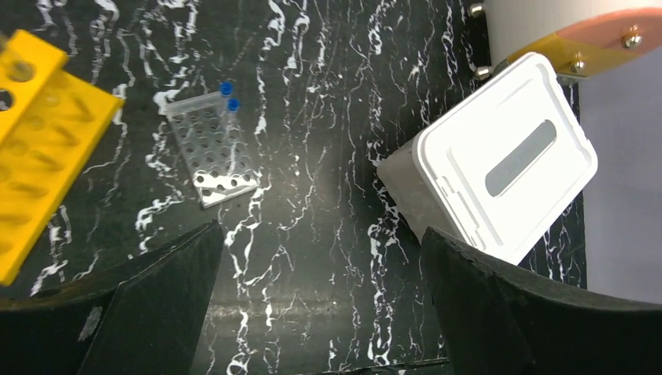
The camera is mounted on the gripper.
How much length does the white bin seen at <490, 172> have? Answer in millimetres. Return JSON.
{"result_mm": 295}

